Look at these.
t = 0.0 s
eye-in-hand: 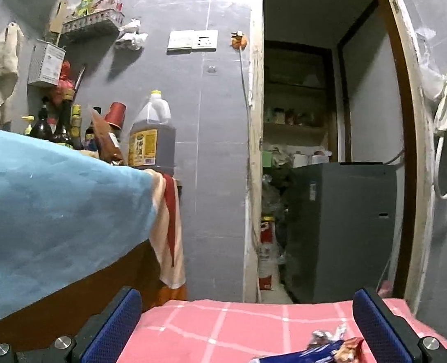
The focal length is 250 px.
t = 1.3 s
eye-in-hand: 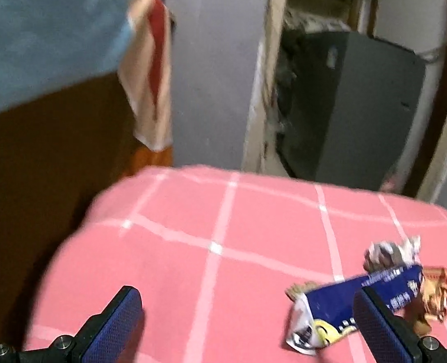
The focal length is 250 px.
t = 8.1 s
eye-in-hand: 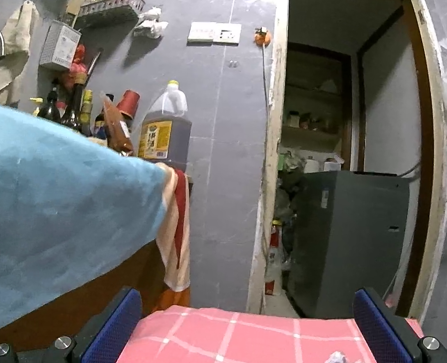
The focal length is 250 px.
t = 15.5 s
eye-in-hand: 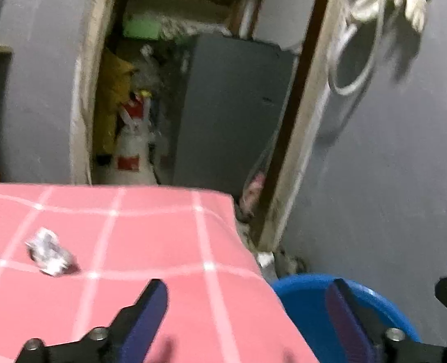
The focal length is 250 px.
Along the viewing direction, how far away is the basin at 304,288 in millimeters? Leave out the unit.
353

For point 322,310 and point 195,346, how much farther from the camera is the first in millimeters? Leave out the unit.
222

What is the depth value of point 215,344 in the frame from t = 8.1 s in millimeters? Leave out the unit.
283

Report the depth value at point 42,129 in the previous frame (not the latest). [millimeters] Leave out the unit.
137

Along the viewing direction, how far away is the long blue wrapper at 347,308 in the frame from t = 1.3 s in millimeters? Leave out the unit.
140

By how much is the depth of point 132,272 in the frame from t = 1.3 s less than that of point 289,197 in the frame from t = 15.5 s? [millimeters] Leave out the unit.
796

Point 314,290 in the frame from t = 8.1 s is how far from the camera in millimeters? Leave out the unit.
1129

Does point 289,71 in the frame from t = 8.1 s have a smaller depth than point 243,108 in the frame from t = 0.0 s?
no

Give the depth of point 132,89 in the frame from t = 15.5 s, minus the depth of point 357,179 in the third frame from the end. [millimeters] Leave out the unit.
372

